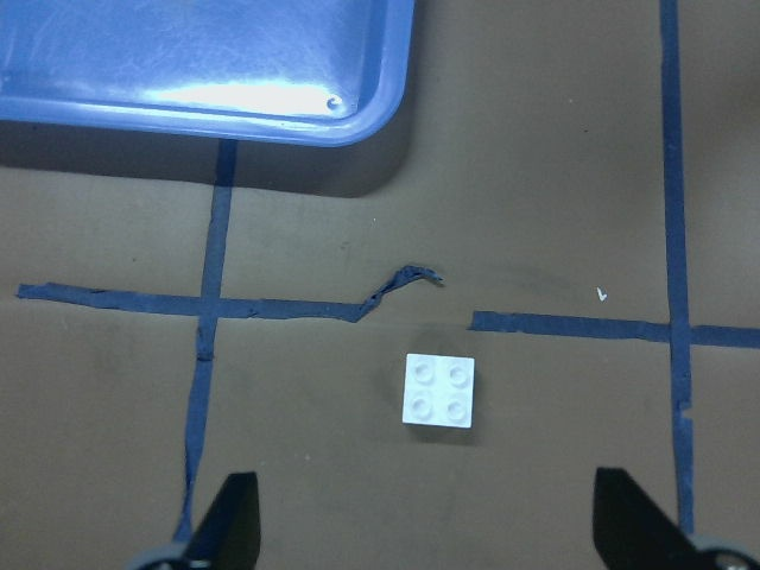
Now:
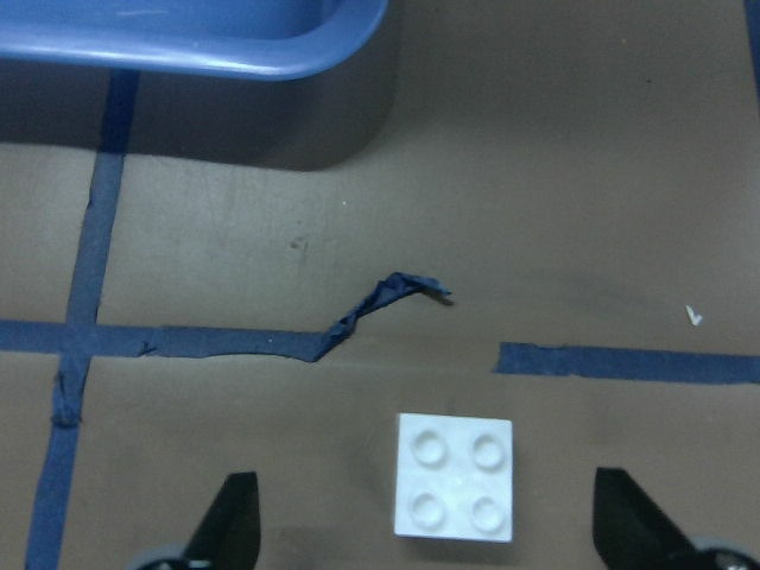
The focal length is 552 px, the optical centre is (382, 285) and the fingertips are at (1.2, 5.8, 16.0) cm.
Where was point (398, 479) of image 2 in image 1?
[405, 391]
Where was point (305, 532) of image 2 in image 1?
[349, 424]
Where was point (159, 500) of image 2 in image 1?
[263, 404]
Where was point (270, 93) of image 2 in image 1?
[327, 152]
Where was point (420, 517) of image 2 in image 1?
[417, 412]
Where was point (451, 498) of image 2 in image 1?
[436, 402]
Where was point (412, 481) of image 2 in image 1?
[413, 392]
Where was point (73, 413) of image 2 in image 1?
[208, 352]
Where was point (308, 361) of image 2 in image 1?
[351, 322]
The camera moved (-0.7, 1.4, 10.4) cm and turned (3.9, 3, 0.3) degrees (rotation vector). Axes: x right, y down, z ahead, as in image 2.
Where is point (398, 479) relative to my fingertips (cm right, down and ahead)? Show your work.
Same point in image 1: (405, 391)
Lens distortion: small
With the camera's turn undone = (405, 391) rotated by (-3.9, -3, -0.3) degrees = (377, 430)
Disparity in y = 430 − 479 = -49 px
Pixels from centre = 430 − 285 = 145 px
Depth = (focal length × move down − pixels from centre × move ahead) / disparity = (552 × 1.4 − 145 × 10.4) / (-49) = (772.8 − 1508) / (-49) = -735.2 / (-49) = 15.0 cm
Right of the camera = (x − centre x) × depth / focal length = (398 − 382) × 15.0 / 552 = 0.4 cm
Down from the camera = (y − centre y) × depth / focal length = (479 − 285) × 15.0 / 552 = 5.3 cm
Offset = (right, down, depth) − fingertips = (0.4, 5.3, 15.0) − (1.2, 5.8, 16.0) = (-0.8, -0.5, -1.0) cm
Is that point where the fingertips would close? yes
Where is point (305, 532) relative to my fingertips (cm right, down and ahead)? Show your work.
Same point in image 1: (349, 424)
Lens distortion: small
With the camera's turn undone = (349, 424) rotated by (-3.9, -3, -0.3) degrees = (320, 466)
Disparity in y = 466 − 532 = -66 px
Pixels from centre = 466 − 285 = 181 px
Depth = (focal length × move down − pixels from centre × move ahead) / disparity = (552 × 1.4 − 181 × 10.4) / (-66) = (772.8 − 1882.4) / (-66) = -1109.6 / (-66) = 16.8 cm
Right of the camera = (x − centre x) × depth / focal length = (305 − 382) × 16.8 / 552 = -2.3 cm
Down from the camera = (y − centre y) × depth / focal length = (532 − 285) × 16.8 / 552 = 7.5 cm
Offset = (right, down, depth) − fingertips = (-2.3, 7.5, 16.8) − (1.2, 5.8, 16.0) = (-3.5, 1.7, 0.8) cm
Is that point where the fingertips would close? maybe
